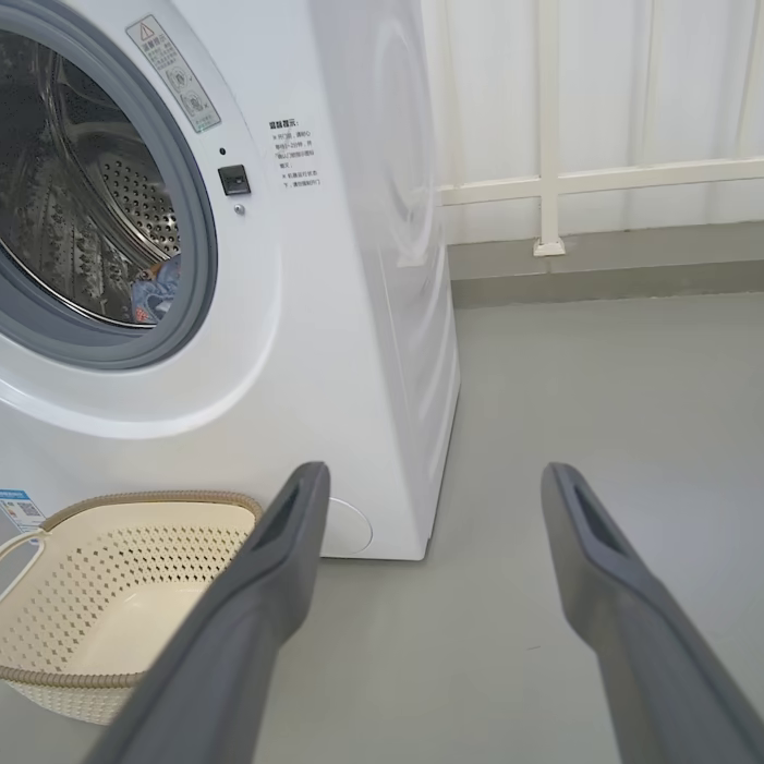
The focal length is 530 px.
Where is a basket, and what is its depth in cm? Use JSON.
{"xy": [67, 639], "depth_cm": 57.7}
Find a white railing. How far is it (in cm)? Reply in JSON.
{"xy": [643, 178], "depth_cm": 106.6}
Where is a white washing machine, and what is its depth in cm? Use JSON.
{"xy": [120, 178], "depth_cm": 68.4}
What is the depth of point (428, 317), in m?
0.63
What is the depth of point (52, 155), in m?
0.63
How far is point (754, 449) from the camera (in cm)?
68.4
